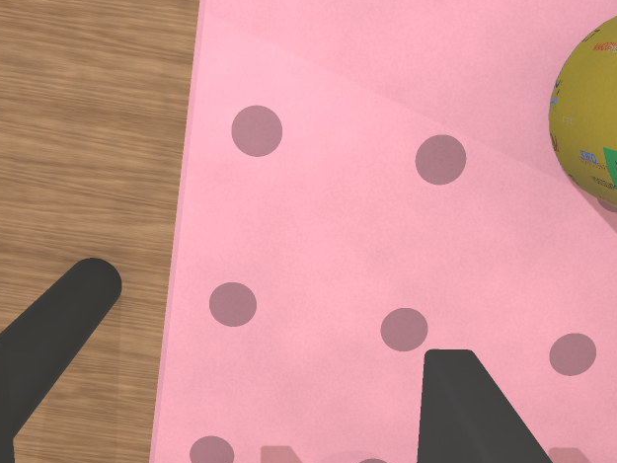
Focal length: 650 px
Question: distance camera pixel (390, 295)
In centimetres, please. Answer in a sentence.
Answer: It's 19.4 centimeters away.

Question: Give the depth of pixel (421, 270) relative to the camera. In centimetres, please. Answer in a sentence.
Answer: I'd estimate 19.2 centimeters.

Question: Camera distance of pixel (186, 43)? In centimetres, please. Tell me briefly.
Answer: About 96.7 centimeters from the camera.

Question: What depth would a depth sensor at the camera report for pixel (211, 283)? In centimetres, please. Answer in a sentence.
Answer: Its depth is about 19.2 centimeters.

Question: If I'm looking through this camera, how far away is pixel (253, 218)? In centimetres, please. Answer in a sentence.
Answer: I'd say 18.7 centimeters.

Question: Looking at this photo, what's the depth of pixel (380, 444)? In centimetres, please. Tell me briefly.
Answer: 20.7 centimeters or so.

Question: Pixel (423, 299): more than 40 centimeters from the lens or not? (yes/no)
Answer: No.

